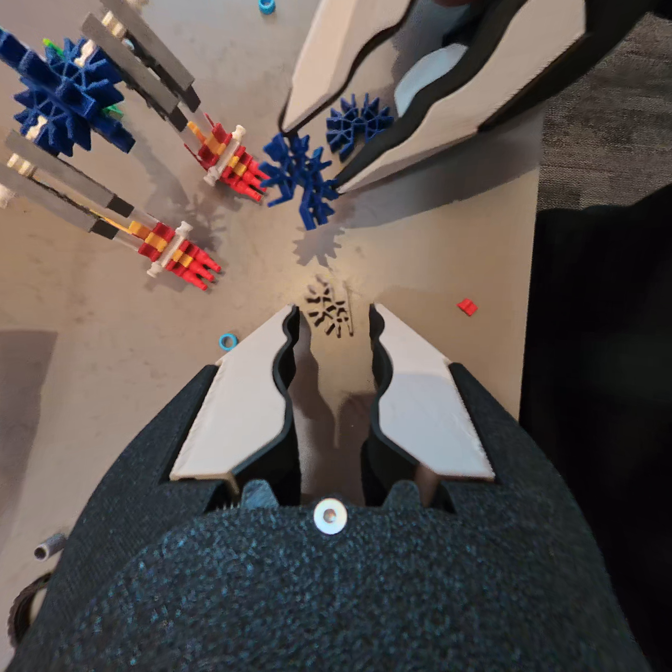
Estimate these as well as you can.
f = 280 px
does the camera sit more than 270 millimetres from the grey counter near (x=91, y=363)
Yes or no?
no

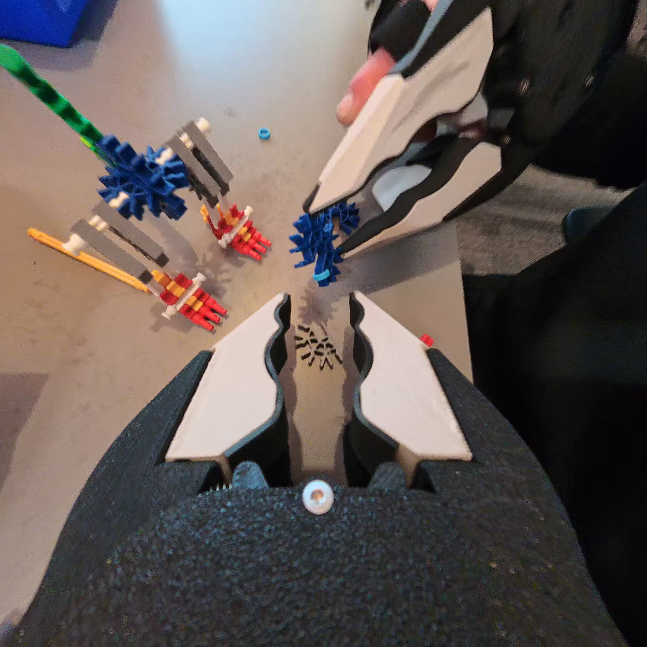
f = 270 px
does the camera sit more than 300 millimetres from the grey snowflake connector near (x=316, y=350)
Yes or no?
no

